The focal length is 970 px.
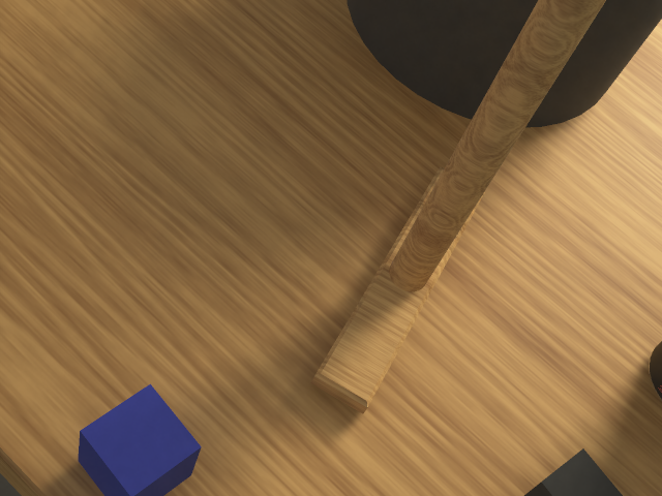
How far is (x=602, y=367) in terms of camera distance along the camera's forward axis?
53.1 centimetres

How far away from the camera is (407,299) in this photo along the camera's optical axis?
1.673 ft

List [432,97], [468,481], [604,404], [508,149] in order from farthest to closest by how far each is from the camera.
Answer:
[432,97], [604,404], [468,481], [508,149]

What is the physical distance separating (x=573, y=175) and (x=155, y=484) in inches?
12.96

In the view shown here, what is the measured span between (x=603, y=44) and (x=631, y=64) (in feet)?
0.41

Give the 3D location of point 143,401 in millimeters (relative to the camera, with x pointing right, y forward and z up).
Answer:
(-81, 420, -66)

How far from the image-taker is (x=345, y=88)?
596mm

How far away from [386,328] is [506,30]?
182 mm

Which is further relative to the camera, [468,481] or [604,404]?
[604,404]

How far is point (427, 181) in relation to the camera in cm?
57.2

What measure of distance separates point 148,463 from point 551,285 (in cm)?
25.8

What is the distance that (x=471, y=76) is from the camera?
0.58 metres

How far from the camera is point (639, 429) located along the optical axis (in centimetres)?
51.6

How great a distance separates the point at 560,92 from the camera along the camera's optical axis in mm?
588

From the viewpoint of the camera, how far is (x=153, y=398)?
422 mm

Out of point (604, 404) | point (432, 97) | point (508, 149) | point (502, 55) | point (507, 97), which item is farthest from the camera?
point (432, 97)

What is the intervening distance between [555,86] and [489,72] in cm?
4.3

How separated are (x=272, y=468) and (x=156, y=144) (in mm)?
194

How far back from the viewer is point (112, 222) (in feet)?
1.66

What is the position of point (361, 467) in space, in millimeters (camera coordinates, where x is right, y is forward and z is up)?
(15, 467, -105)

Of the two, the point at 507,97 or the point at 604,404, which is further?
the point at 604,404

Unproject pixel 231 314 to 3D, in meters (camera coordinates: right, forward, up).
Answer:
(-0.051, 0.494, -0.034)

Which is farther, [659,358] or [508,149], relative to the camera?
[659,358]
